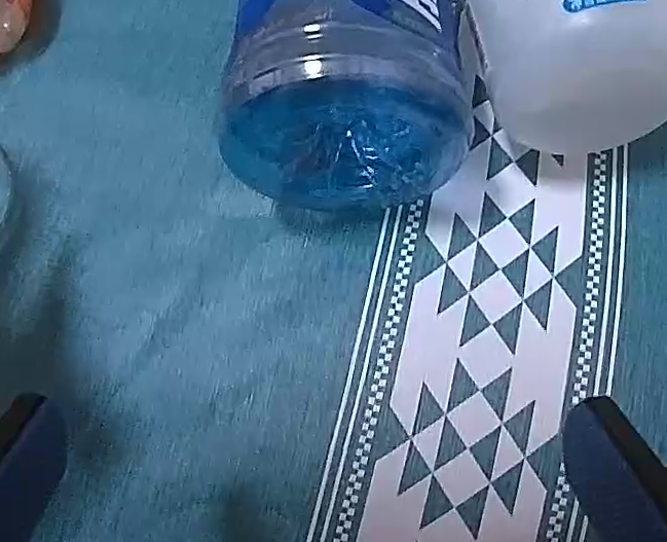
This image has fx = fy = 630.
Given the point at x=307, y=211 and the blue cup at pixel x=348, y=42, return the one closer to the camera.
The blue cup at pixel x=348, y=42
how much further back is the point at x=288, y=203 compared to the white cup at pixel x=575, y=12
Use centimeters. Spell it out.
Five centimetres
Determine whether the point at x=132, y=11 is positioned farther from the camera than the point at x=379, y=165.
Yes
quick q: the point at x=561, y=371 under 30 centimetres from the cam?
Yes
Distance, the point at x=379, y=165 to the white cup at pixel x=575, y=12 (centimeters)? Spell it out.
Six centimetres
